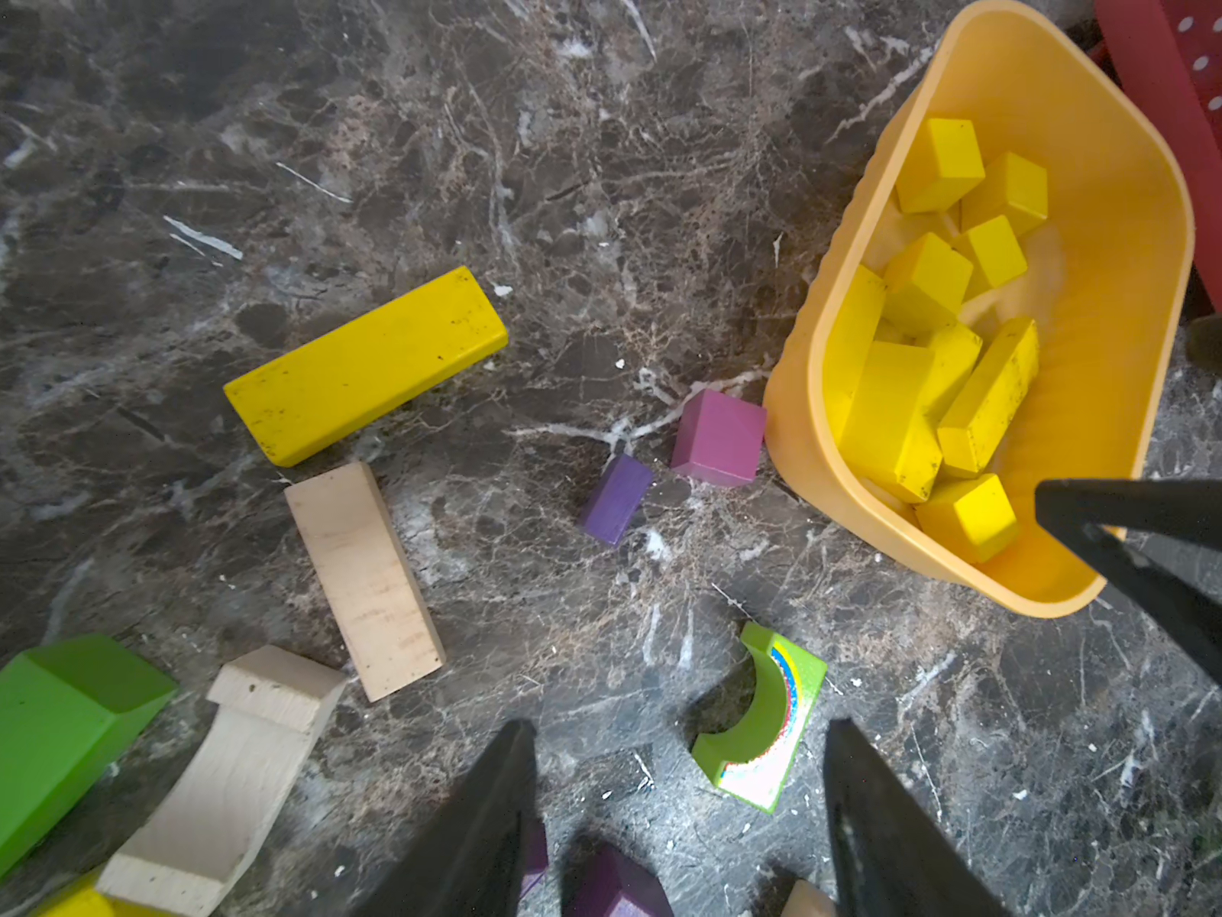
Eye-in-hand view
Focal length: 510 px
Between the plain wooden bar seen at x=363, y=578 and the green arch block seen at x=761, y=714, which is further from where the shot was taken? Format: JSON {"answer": "green arch block"}
